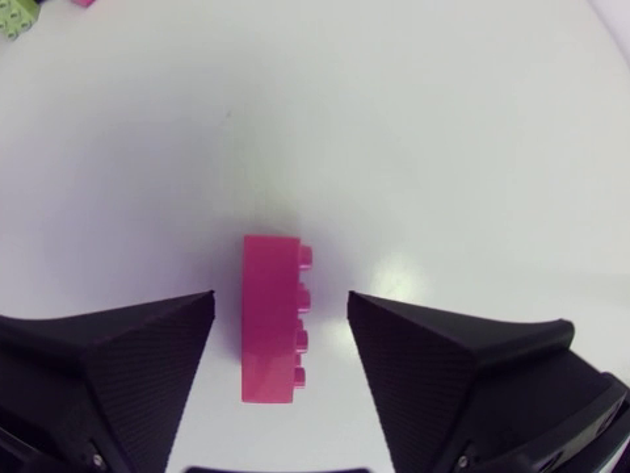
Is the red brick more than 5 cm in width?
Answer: no
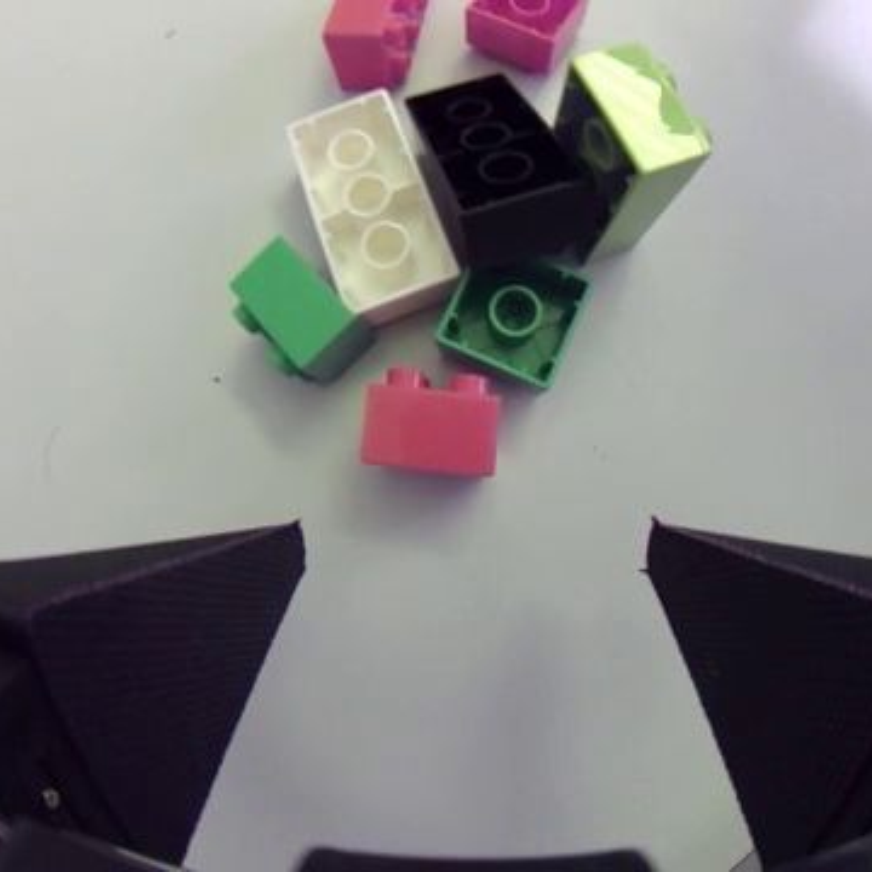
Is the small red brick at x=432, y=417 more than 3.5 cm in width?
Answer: no
